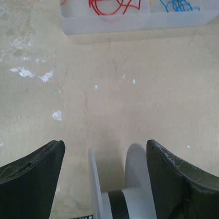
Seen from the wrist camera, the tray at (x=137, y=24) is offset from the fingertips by 1.9 inches to the right.
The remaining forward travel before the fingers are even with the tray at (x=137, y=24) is 10.6 inches.
